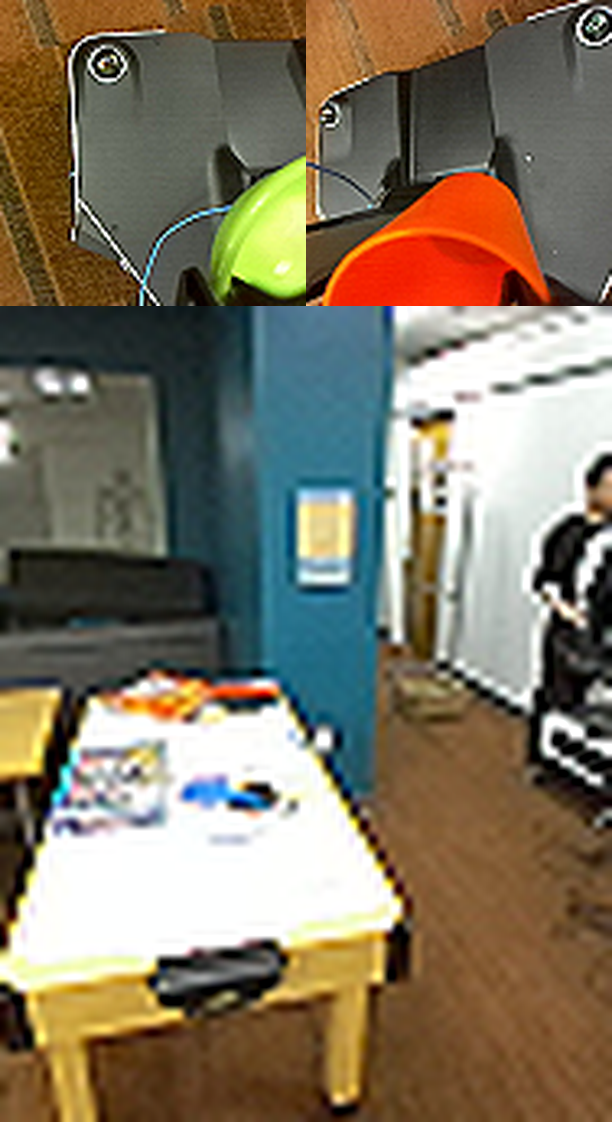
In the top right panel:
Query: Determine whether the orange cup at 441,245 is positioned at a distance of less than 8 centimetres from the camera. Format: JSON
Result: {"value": false}
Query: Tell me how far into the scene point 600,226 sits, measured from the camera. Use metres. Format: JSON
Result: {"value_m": 0.377}
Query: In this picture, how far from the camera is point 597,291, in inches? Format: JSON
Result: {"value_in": 14.4}
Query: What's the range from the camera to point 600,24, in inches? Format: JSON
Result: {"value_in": 15.7}
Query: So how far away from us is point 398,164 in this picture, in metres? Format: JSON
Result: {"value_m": 0.561}
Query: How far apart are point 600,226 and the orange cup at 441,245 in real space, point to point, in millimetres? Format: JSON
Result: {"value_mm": 293}
